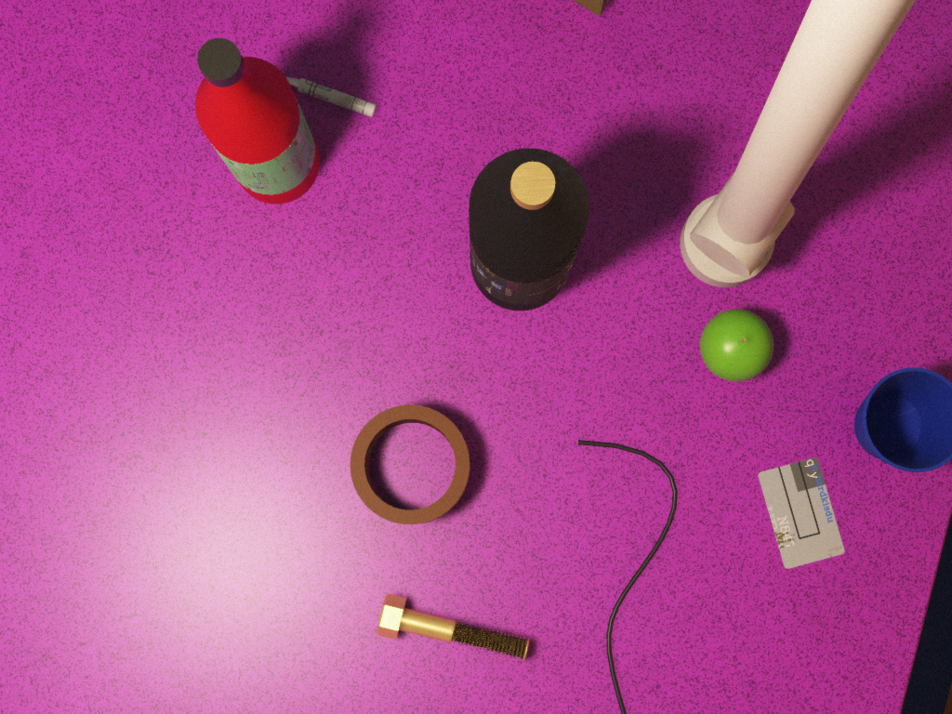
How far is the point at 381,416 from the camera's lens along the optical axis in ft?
4.145

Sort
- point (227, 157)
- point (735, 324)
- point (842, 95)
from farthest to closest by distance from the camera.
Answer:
1. point (735, 324)
2. point (227, 157)
3. point (842, 95)

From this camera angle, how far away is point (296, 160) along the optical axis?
4.034 feet

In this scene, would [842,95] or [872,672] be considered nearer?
[842,95]

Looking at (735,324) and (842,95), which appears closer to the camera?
(842,95)

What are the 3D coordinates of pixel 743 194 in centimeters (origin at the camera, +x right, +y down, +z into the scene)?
(19.3, -11.7, 108.4)

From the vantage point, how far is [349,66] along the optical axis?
1.345 meters

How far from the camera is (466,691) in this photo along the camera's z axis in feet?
4.220

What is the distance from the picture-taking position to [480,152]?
1.337 meters

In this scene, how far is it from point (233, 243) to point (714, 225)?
1.385ft

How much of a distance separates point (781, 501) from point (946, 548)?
3.162ft

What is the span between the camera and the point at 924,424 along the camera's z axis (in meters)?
1.300

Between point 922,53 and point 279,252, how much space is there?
1.970 ft

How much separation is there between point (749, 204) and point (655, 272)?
9.32 inches

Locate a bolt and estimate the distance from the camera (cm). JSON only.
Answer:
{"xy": [442, 628], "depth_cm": 126.7}

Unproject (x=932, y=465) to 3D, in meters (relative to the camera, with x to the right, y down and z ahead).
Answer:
(0.373, 0.089, 1.230)

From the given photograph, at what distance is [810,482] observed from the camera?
130.4cm

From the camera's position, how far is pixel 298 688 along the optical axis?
4.221 feet
